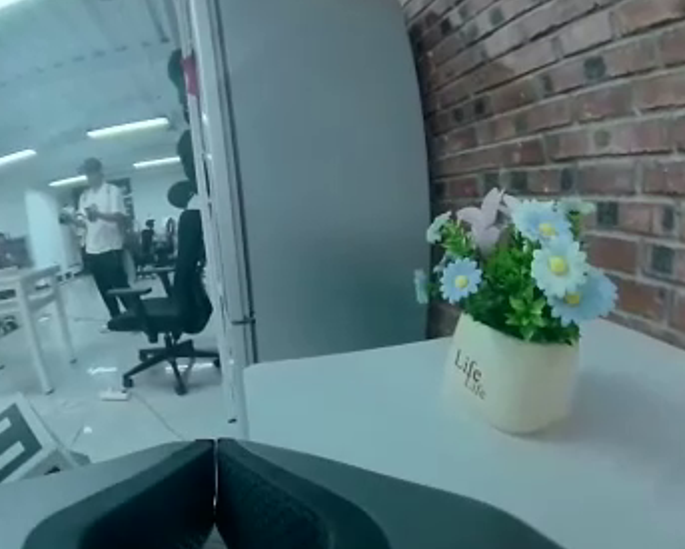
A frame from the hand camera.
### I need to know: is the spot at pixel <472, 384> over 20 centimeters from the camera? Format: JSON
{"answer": true}

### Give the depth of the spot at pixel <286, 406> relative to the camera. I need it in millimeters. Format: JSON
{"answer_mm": 284}

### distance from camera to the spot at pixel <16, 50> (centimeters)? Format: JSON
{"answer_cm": 124.0}

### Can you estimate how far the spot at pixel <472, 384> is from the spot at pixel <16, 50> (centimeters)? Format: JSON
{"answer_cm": 360.2}

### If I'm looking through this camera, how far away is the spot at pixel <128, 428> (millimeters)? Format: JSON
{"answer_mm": 1075}

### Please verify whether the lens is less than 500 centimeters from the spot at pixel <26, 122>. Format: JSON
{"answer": true}

